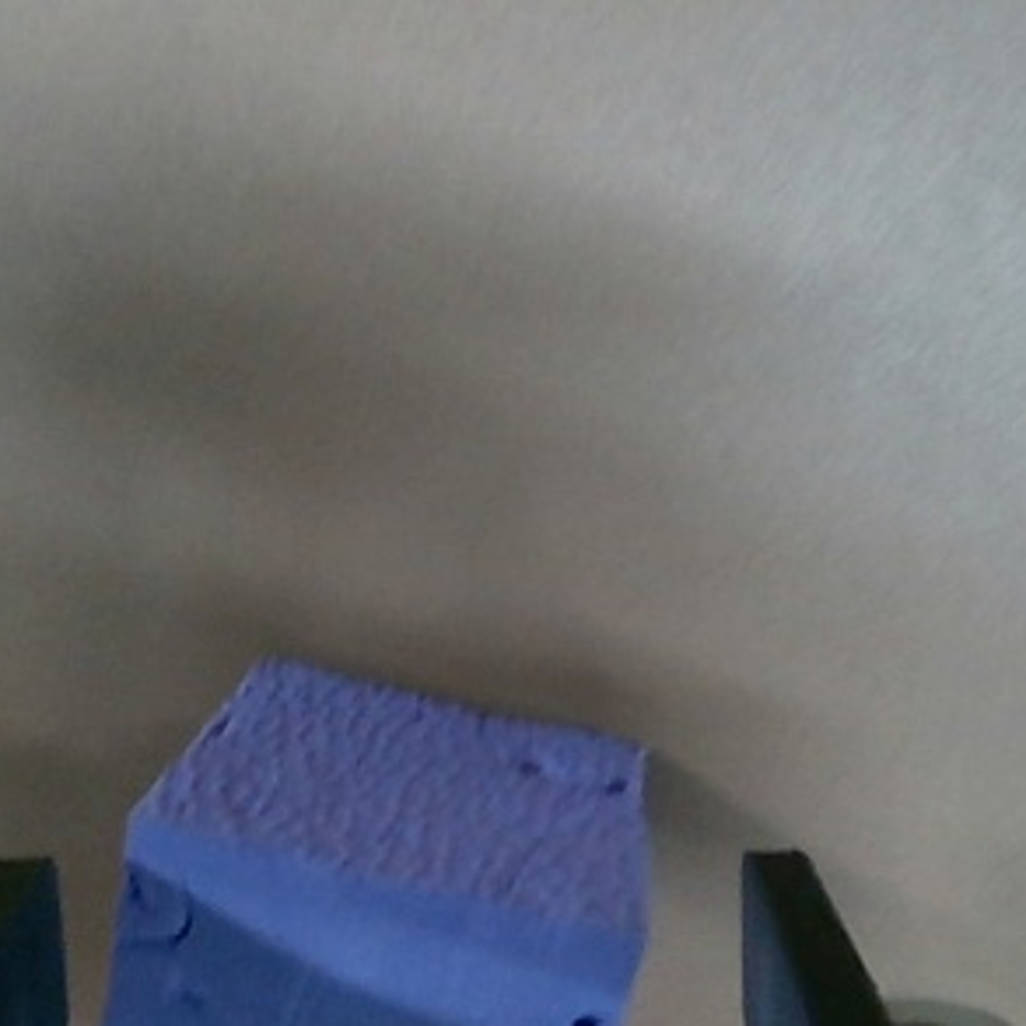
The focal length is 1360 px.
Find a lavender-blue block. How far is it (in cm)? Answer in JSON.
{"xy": [386, 887], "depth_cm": 14.8}
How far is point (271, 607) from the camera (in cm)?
20.4
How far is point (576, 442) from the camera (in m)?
0.197
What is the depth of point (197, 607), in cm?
20.5
